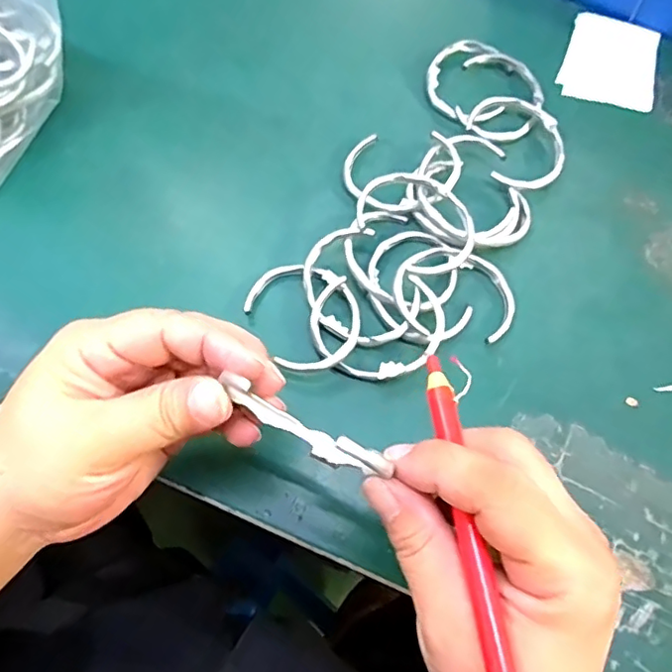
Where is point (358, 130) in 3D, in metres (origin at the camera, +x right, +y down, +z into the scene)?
(0.014, -0.131, 0.364)

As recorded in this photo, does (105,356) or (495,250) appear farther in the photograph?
(495,250)

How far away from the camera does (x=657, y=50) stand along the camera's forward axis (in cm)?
39.2

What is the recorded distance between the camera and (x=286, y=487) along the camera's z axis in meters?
0.281

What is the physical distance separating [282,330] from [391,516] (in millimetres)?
138

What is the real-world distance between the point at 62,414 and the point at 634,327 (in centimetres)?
28.1

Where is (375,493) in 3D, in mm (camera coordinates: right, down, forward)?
(13, 53, 194)

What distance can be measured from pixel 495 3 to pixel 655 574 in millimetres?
377

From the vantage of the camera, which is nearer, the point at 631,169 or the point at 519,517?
the point at 519,517

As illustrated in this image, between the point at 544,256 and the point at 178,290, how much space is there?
209mm

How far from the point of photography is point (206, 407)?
0.204m

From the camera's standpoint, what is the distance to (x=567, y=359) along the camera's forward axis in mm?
303

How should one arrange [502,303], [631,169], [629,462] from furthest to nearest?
1. [631,169]
2. [502,303]
3. [629,462]

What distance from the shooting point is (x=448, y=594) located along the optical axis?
184mm

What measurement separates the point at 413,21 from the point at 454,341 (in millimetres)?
240

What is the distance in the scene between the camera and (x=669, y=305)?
12.37 inches

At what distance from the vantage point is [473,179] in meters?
0.346

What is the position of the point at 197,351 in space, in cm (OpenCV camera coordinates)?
(-5.0, 0.6, 20.8)

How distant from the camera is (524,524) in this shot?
0.171 meters

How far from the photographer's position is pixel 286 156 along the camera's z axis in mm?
352

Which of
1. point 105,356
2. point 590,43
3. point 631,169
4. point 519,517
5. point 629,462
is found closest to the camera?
point 519,517

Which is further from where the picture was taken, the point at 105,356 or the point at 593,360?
the point at 593,360
